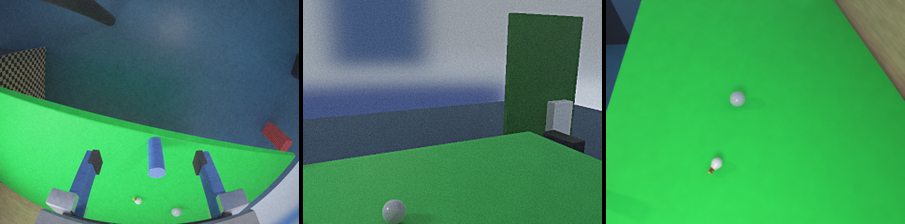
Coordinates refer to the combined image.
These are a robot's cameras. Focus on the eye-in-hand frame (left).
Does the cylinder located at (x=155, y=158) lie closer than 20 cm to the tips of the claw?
Yes
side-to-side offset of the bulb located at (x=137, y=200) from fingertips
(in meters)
0.037 m to the left
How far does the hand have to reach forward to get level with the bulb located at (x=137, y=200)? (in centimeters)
11.3 cm
